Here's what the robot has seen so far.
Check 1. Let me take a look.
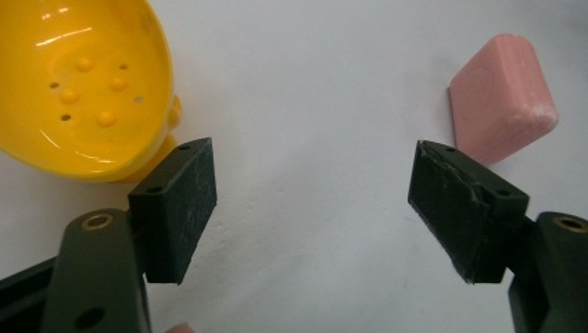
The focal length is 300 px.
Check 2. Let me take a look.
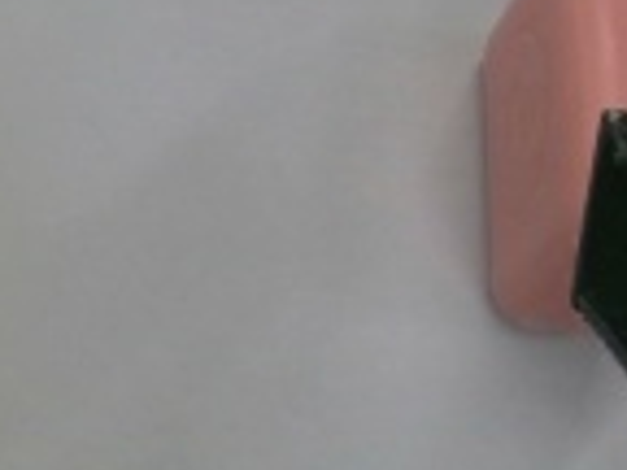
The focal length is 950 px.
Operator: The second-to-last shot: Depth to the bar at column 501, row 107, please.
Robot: 17.4 centimetres.
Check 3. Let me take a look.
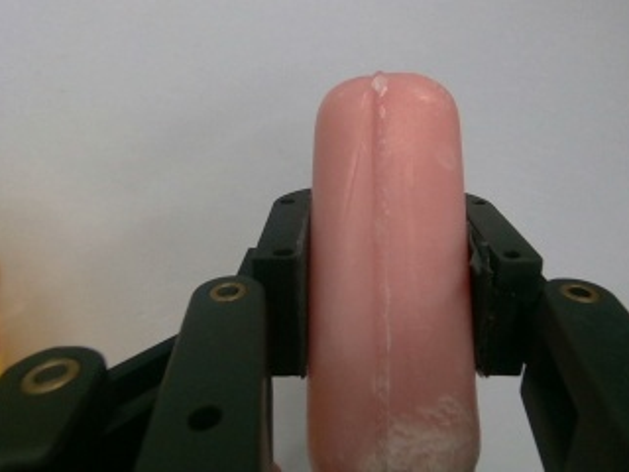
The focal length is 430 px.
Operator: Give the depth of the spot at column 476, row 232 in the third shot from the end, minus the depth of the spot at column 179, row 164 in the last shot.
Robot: -12.6 centimetres.
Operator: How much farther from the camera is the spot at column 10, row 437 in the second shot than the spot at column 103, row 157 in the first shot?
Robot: 6.8 centimetres.
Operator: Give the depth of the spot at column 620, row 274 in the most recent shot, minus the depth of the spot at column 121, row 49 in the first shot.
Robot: 5.7 centimetres.
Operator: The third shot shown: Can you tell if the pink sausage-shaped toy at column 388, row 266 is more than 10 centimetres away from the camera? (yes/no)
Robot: No.
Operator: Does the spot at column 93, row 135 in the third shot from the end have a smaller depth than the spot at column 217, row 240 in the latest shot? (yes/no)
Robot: Yes.
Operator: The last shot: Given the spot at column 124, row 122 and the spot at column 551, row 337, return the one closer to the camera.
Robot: The spot at column 551, row 337.
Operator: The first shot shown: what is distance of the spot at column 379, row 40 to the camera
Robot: 24.9 centimetres.
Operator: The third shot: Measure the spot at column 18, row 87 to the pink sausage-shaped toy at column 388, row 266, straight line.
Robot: 21.6 centimetres.
